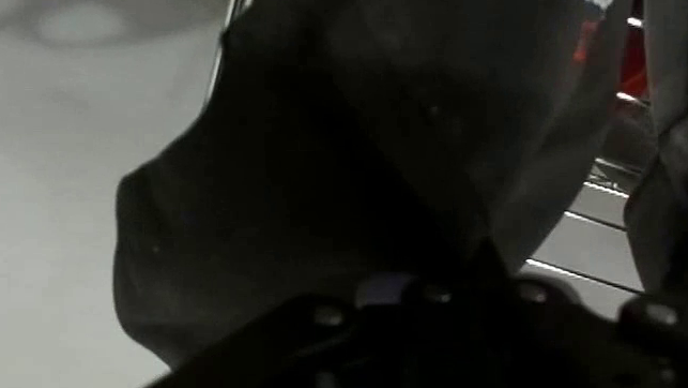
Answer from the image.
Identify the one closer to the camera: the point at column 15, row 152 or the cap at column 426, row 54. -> The cap at column 426, row 54, by the look of it.
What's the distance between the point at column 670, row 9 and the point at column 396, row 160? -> Looks like 194 millimetres.
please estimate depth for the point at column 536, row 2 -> 154 millimetres, roughly.
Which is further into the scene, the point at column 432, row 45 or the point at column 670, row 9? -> The point at column 670, row 9.
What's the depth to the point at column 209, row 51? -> Somewhere near 1065 millimetres.
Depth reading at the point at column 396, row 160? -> It's 152 millimetres away.
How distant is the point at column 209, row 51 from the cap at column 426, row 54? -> Estimated: 946 millimetres.
